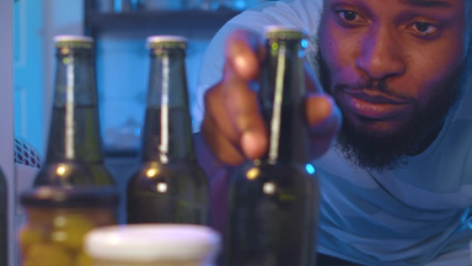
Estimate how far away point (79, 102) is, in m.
0.733
